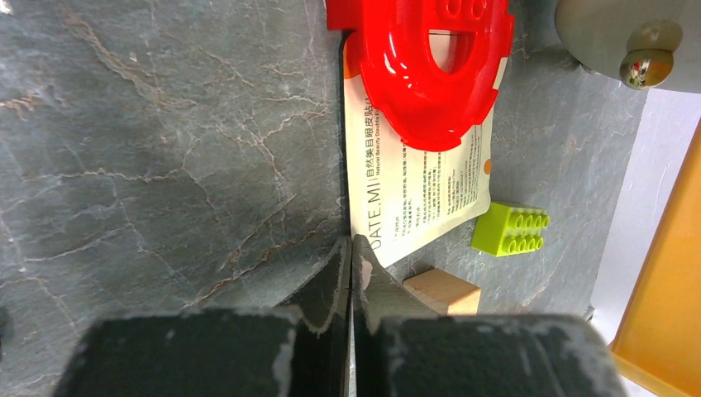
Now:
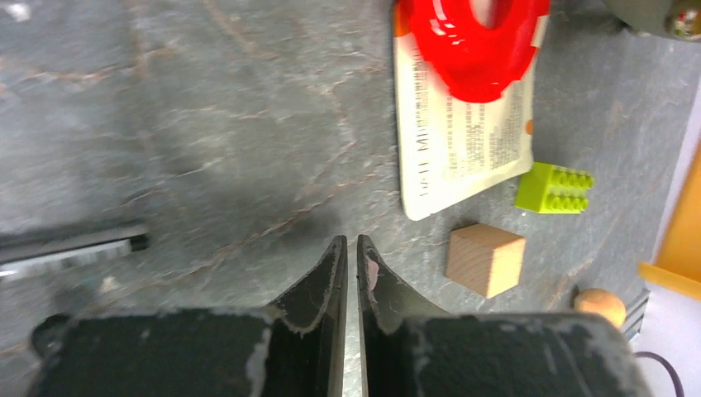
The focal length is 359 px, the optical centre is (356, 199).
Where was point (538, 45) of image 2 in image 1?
[499, 86]
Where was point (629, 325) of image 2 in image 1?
hidden
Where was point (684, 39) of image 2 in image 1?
[637, 88]
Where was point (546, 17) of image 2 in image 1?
[507, 58]
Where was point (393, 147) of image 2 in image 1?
[340, 199]
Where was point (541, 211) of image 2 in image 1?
[498, 254]
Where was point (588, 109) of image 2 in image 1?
[545, 144]
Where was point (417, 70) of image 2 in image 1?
[368, 115]
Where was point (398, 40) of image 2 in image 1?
[346, 82]
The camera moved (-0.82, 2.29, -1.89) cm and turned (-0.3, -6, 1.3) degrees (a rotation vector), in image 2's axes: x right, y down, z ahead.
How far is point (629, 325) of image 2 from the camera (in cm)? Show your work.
In image 1: hidden, so can't triangulate
Estimated depth ≈ 53.3 cm
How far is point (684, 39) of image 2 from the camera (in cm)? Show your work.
In image 1: (637, 88)
Lens distortion: small
Without the rotation = (637, 88) rotated by (0.3, 6, -1.3) degrees = (701, 68)
Parallax in y = 68 - 39 = 29 px
Pixels from centre = 68 - 199 = -131 px
Depth = (focal length · move down - pixels from centre · move ahead) / parallax = (359 · 2.29 - (-131) · (-1.89)) / 29 = (822.11 - 247.59) / 29 = 574.52 / 29 = 19.8 cm
